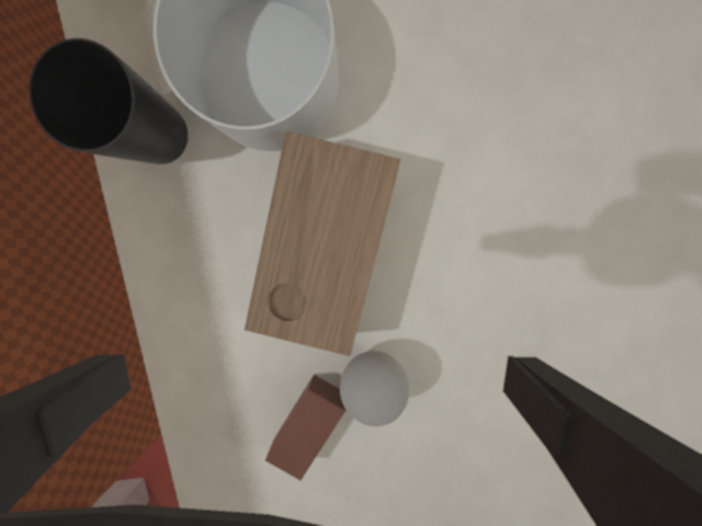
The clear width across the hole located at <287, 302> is 1.3in.
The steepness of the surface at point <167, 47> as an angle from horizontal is 90°.
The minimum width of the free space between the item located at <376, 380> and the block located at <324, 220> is 0.5in.
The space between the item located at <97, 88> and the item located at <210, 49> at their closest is 0.7in.
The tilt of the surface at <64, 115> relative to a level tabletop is 84°.
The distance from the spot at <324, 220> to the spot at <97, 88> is 8.7in.
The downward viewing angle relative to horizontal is 84°.
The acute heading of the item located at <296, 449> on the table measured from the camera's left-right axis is 59°.
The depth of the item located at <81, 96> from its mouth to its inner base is 3.0in.
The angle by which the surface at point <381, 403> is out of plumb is 81°.
